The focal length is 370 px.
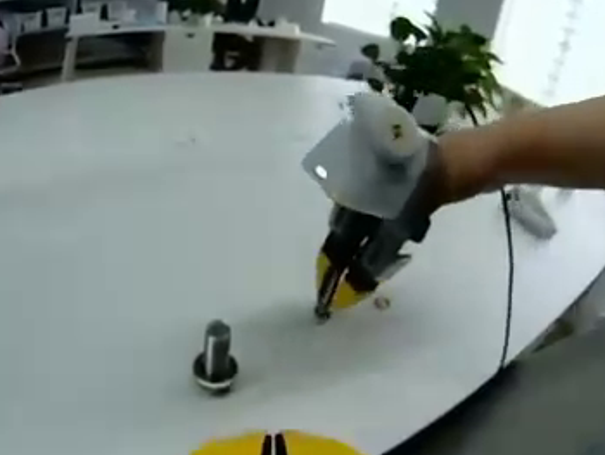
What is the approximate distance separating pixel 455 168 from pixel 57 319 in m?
0.37

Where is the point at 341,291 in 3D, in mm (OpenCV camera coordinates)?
(36, 58, 331)

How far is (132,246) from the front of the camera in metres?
0.39

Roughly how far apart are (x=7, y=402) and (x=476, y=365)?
45.9 centimetres

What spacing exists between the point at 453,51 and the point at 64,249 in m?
1.00

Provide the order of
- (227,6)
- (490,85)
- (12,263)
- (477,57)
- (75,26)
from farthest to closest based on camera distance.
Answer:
1. (227,6)
2. (75,26)
3. (490,85)
4. (477,57)
5. (12,263)

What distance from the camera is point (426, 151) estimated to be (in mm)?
225

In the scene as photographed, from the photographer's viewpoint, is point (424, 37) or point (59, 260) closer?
point (59, 260)

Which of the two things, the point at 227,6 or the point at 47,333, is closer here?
the point at 47,333

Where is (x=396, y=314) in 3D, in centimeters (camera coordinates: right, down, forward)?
(10.7, 9.4, 39.2)

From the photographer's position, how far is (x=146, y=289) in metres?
0.34

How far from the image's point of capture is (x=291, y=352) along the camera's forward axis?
32.2cm

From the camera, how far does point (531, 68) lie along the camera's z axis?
7.046 ft

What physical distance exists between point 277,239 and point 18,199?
1.271 feet

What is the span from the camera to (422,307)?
410 mm

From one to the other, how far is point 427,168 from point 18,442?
364 mm

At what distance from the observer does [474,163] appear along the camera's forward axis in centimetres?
24.9

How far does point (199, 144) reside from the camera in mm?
648

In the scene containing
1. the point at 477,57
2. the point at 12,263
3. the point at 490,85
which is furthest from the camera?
the point at 490,85

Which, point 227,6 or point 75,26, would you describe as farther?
point 227,6

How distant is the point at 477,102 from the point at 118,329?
3.510 ft

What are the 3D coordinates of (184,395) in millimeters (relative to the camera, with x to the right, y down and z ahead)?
(-94, 134, 261)

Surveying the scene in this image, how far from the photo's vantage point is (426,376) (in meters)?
0.33
